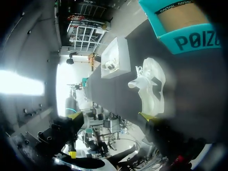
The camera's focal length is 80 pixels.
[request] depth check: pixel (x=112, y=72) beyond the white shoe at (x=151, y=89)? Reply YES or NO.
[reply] YES
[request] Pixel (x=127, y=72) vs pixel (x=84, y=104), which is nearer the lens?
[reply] Pixel (x=127, y=72) is closer.
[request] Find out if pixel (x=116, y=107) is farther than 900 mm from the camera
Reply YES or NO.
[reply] NO
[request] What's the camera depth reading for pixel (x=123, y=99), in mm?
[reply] Roughly 614 mm.
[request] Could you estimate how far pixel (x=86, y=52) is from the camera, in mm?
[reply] I'd estimate 4450 mm.
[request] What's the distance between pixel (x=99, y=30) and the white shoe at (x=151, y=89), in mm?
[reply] About 3467 mm.
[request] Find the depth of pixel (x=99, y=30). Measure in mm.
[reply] Depth: 2611 mm.
